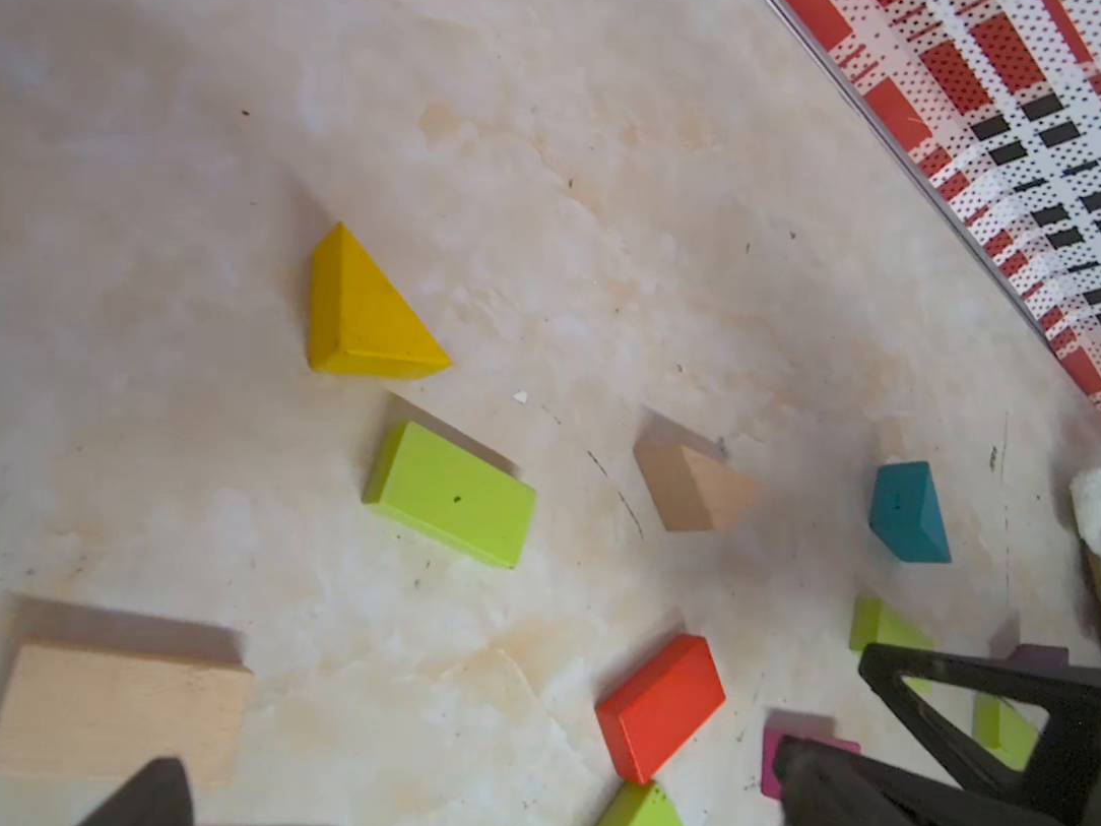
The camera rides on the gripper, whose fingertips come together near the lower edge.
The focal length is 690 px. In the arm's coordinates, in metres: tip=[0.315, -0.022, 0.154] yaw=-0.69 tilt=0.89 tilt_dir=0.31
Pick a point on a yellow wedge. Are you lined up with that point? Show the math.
Yellow wedge: pixel (362, 314)
Where the gripper would land if it went straight down: (244, 692)
Error right in the image ≈ 0.022 m
Error up in the image ≈ 0.105 m
Image right, in the arm's axes = (cos(yaw), sin(yaw)) = (cos(-0.69), sin(-0.69)) = (0.771, -0.637)
Image up, in the arm's axes = (-sin(yaw), cos(yaw)) = (0.637, 0.771)
Move = error right × image right + error up × image up = 0.022 × (0.771, -0.637) + 0.105 × (0.637, 0.771) = (0.084, 0.067) m
Target = tip + move = (0.315, -0.022) + (0.084, 0.067) = (0.399, 0.045) m
Length of the move = √(0.084² + 0.067²) = 0.107 m
Lined up (within 0.02 m)? 0.107 ≥ 0.02, so no
